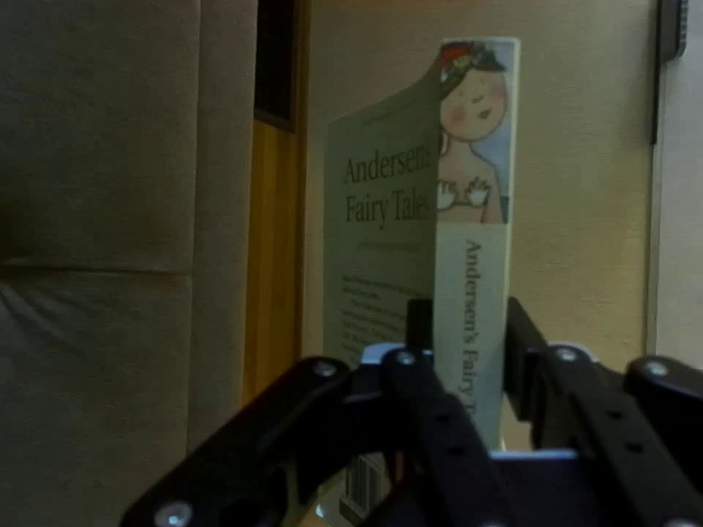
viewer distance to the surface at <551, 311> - 1263 millimetres
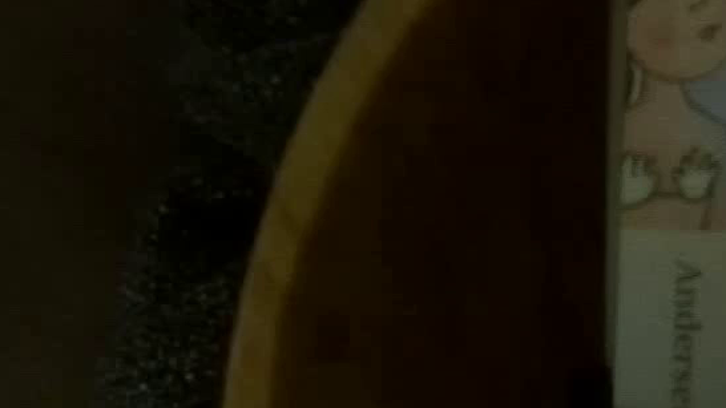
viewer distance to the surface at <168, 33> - 301 millimetres
